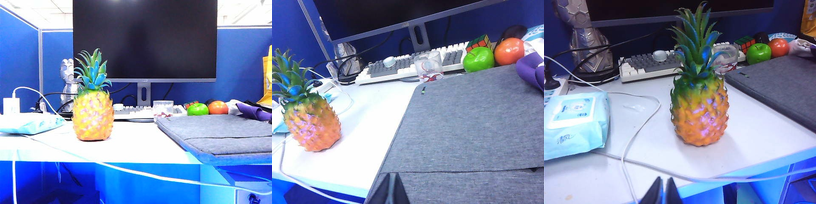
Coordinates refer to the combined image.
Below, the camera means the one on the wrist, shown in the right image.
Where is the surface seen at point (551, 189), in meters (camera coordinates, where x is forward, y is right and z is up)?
(0.285, -0.197, -0.128)

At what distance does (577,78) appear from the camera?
610 millimetres

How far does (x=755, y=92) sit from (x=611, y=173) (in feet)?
1.216

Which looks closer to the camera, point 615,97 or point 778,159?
point 778,159

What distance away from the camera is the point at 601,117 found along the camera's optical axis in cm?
36.2

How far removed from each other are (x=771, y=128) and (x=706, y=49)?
8.50 inches

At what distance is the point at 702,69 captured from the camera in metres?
0.285

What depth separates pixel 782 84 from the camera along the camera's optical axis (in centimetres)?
50.5

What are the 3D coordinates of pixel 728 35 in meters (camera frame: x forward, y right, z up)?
(0.820, 0.191, 0.284)

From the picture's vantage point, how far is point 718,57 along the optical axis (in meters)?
0.614

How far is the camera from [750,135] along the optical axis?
14.39 inches

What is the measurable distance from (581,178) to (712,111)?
0.750 feet

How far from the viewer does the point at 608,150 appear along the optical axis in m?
0.350

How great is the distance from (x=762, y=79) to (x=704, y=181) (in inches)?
14.20

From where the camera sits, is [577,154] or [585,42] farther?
[585,42]

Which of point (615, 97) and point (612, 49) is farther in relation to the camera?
point (612, 49)

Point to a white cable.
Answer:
[630,141]

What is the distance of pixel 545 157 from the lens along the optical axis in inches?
12.03
